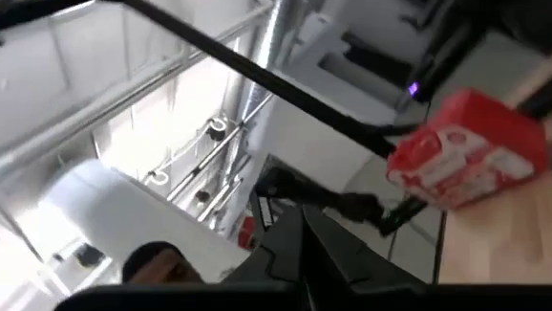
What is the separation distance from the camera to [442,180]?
22.91 inches

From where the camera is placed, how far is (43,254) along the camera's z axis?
2673mm

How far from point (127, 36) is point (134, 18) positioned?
0.150 m

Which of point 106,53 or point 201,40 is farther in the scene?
point 106,53

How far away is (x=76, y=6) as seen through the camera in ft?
2.344

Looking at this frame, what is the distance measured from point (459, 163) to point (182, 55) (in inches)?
109.56

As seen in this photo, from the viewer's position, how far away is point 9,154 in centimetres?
189.9

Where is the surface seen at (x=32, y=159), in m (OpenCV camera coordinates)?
(-1.595, 0.025, 1.997)

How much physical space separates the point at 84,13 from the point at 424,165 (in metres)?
2.330

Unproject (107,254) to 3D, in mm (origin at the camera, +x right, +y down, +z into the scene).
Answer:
(-1295, 756, 2336)

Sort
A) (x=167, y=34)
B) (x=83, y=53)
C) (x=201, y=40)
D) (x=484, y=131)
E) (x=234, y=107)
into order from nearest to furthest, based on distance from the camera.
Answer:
(x=484, y=131) → (x=201, y=40) → (x=83, y=53) → (x=167, y=34) → (x=234, y=107)

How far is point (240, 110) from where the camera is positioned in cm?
458.5

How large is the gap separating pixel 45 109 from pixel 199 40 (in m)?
1.925

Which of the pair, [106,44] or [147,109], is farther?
[147,109]

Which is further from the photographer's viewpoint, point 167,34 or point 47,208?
point 167,34

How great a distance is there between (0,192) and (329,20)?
15.001ft

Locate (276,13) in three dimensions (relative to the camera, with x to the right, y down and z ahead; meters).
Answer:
(0.006, -1.801, 3.967)

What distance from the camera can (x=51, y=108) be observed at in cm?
213.5

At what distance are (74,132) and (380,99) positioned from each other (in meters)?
4.013

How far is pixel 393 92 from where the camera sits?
4625mm

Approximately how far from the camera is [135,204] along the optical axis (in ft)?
7.870

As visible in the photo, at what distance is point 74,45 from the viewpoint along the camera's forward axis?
2076mm

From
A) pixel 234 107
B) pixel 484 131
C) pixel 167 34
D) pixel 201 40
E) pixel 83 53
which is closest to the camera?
pixel 484 131
